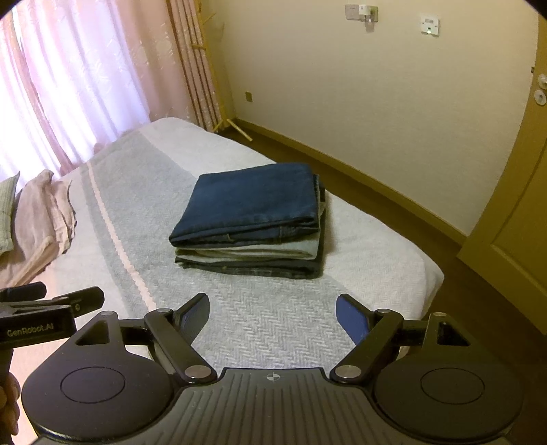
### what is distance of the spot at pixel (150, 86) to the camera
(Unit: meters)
~1.678 m

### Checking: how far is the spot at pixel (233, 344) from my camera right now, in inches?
~17.0 in

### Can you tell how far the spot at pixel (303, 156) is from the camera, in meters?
~1.978 m

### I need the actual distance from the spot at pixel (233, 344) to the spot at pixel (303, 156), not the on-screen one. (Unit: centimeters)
~178.7 cm

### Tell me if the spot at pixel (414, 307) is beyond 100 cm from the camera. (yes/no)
No

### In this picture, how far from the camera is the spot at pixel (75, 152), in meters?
~1.521 m

